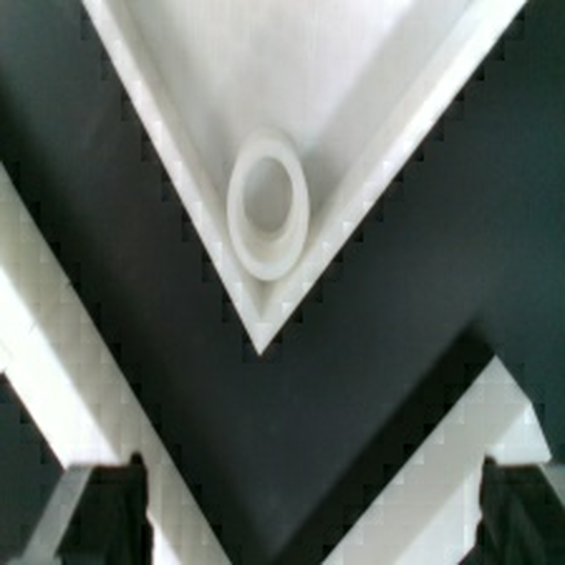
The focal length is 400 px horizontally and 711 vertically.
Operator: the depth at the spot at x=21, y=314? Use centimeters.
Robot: I'd say 16.3cm.
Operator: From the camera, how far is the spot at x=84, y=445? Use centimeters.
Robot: Its depth is about 17.5cm.
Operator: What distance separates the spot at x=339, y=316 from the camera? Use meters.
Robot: The depth is 0.198m.
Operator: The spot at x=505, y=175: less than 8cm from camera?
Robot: Nope.
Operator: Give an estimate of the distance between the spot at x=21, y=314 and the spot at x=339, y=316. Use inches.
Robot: The distance is about 5.5in.
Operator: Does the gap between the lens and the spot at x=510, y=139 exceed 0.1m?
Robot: Yep.
